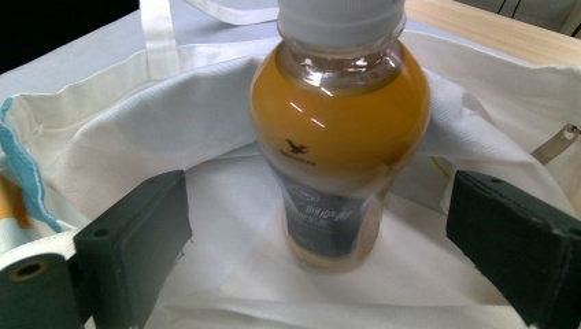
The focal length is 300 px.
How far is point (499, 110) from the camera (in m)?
0.151
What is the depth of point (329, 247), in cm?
14.9
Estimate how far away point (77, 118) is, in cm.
18.8
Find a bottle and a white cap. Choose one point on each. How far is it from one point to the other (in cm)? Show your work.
Bottle: at (340, 91), depth ≈ 7.6 cm
White cap: at (325, 23), depth ≈ 6.4 cm
Offset in the image plane ≈ 1.3 cm
Depth offset = 7.6 - 6.4 = 1.2 cm
Straight-line distance = √(offset in the image plane² + depth offset²) = √(1.3² + 1.2²) = 1.8 cm
